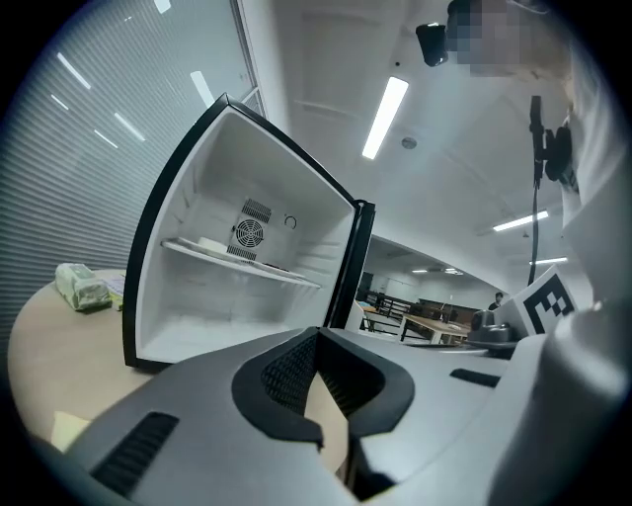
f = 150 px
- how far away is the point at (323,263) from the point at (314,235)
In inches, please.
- 4.3 in.
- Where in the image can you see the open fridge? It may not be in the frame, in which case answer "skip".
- (197,295)
